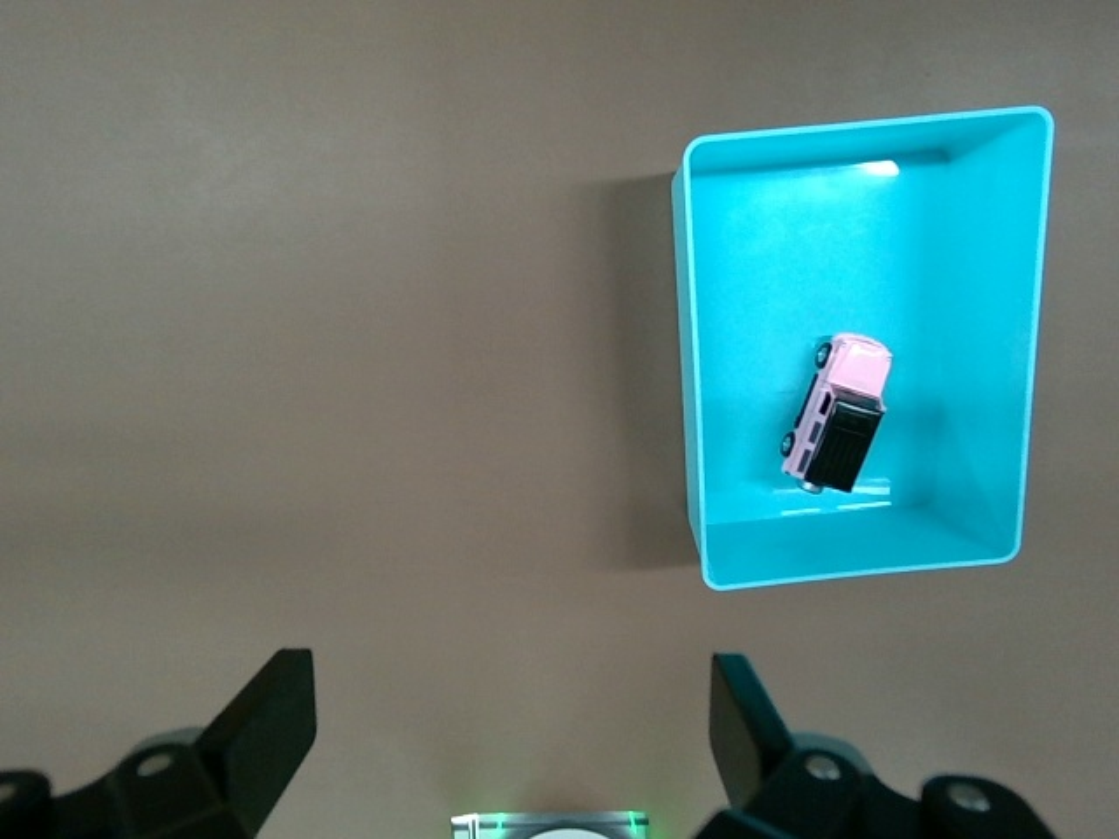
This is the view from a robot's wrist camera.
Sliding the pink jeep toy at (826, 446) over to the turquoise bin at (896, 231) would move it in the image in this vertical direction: up.
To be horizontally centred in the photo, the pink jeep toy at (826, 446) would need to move left.
